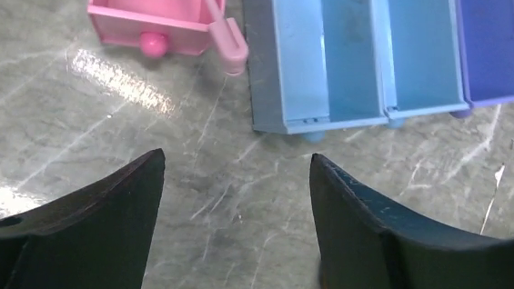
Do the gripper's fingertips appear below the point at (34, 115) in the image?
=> Yes.
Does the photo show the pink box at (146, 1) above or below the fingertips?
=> The pink box at (146, 1) appears above the fingertips in the photo.
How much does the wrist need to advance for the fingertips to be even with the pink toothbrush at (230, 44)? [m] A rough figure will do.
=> Estimated 0.07 meters.
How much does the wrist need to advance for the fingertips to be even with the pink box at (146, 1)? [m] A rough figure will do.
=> Estimated 0.15 meters.
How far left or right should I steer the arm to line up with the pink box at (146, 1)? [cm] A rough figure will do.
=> About 7 centimeters to the left.
